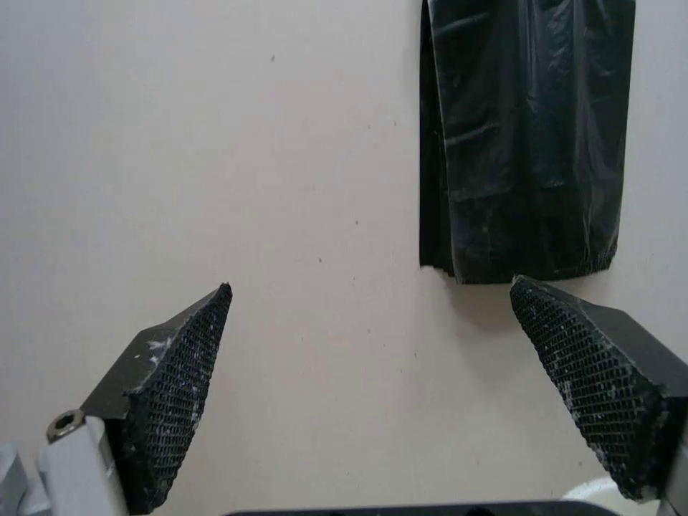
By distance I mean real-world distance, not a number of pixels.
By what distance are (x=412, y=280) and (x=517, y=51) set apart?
27.9cm

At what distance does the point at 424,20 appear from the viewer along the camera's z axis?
0.506 m

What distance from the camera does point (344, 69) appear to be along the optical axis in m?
0.525

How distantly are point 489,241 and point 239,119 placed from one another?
15.57 inches

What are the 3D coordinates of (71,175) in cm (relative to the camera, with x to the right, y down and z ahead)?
(-43.3, -10.4, 55.0)

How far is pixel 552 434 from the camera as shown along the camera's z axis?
1.963 feet

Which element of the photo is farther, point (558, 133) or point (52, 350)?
point (52, 350)

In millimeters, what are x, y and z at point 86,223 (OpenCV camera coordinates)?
(-415, -47, 559)

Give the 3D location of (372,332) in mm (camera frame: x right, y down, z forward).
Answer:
(48, 88, 578)

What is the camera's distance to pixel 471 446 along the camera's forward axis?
60.5cm

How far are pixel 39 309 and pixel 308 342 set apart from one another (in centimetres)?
45.3

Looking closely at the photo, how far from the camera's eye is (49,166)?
1.801 feet

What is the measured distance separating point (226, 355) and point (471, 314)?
1.342ft

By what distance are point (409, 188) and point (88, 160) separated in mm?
508

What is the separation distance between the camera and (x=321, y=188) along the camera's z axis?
548 mm

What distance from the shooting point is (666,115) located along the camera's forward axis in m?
0.528

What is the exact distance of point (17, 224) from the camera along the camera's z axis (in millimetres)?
561

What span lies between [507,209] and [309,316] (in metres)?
0.320

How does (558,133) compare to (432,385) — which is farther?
(432,385)

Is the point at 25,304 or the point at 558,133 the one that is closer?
the point at 558,133

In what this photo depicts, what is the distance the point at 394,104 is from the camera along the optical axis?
530 millimetres
